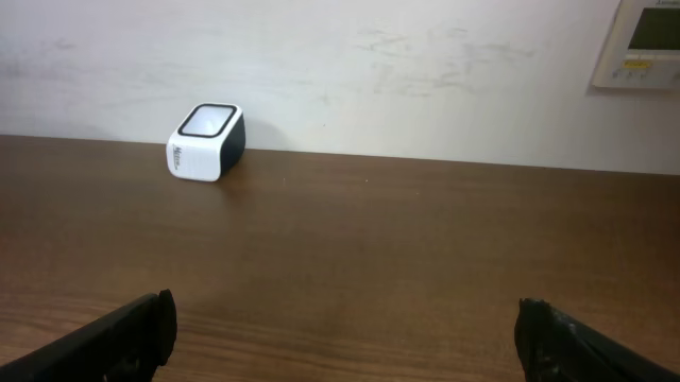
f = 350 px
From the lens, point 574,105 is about 21.8in away.
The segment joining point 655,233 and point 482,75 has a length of 12.4in.
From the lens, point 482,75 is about 21.5in away.
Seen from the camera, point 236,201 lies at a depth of 19.0in.
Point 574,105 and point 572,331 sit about 24.0in from each other.
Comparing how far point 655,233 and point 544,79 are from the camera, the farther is point 544,79.
